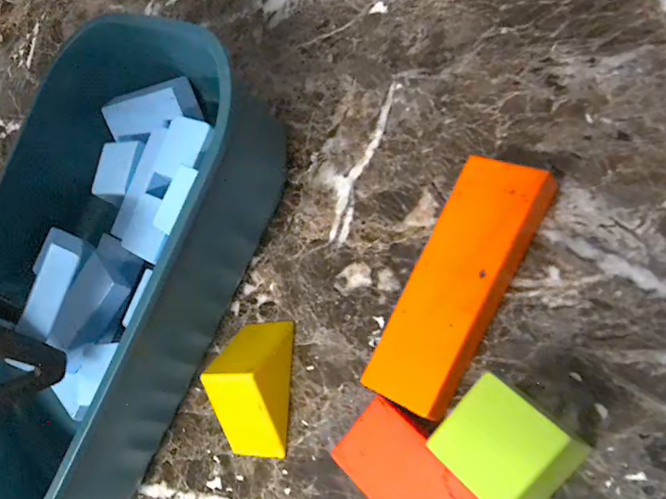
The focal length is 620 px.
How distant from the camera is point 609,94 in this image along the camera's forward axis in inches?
10.14

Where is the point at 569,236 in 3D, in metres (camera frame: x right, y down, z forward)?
(0.076, -0.002, 0.248)

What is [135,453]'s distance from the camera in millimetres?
280

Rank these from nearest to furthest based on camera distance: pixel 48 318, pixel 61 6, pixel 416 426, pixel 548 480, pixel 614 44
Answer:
pixel 548 480
pixel 416 426
pixel 614 44
pixel 48 318
pixel 61 6

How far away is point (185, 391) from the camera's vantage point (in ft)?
1.007

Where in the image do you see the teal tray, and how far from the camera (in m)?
(203,308), 0.284 m

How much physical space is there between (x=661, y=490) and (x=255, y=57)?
0.257m

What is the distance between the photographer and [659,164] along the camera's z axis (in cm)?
24.3

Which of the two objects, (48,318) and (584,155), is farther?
(48,318)

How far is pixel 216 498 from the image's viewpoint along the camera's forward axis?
0.281 meters

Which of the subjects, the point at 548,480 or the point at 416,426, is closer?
the point at 548,480

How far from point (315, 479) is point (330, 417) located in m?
0.025

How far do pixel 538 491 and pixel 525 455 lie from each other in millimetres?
16

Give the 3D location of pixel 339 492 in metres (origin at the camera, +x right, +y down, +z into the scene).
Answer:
(0.001, 0.092, 0.255)

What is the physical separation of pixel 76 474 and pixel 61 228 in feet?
0.569

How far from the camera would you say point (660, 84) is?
9.88 inches

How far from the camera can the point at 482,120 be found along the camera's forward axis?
0.909ft

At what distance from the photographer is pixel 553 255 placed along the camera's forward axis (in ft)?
0.815
